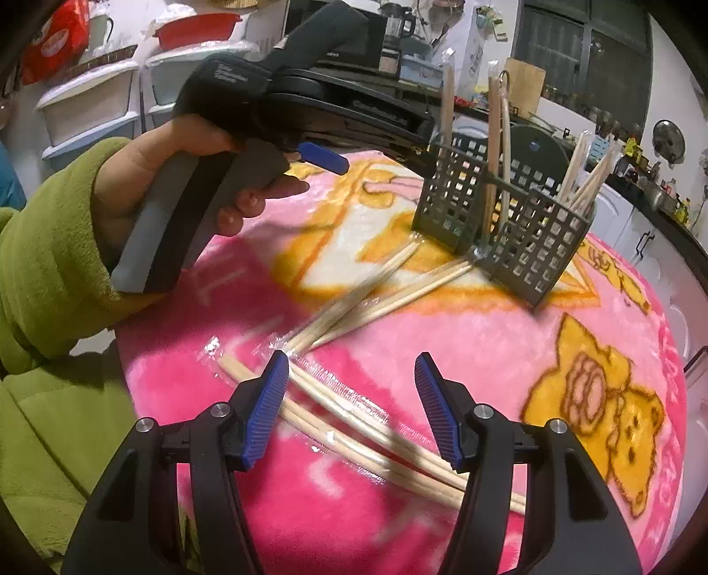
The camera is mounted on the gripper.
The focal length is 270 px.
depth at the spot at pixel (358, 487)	11.4 cm.
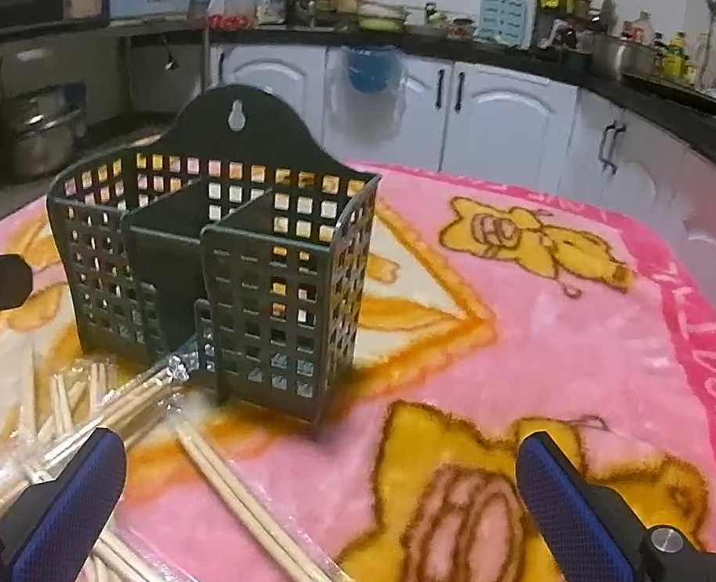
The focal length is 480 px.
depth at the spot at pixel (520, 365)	31.6 cm.
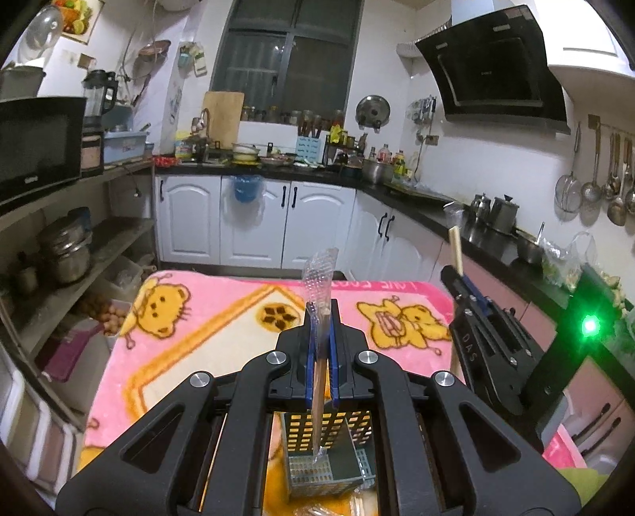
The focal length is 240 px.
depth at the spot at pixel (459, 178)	130.1 cm.
